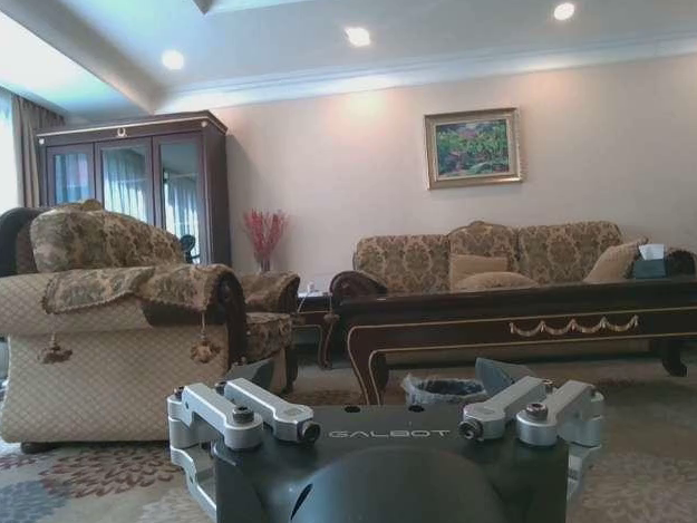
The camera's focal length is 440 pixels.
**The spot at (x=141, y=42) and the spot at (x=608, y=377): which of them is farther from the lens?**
the spot at (x=141, y=42)

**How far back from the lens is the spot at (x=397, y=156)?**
3.90 meters

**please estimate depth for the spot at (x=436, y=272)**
3.46 meters

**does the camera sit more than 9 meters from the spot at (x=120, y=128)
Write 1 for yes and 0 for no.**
0

